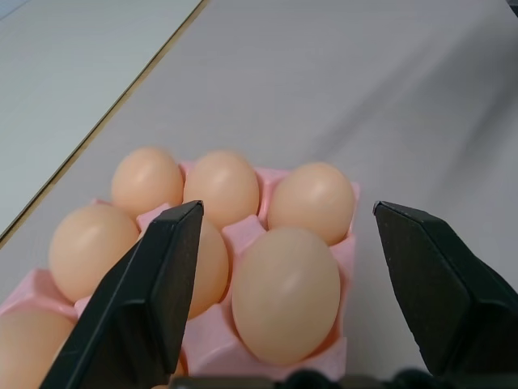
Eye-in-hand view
the tan-orange egg at (x=286, y=277)_width:
3.6 cm
the tan-orange egg at (x=286, y=277) camera depth:
10.2 cm
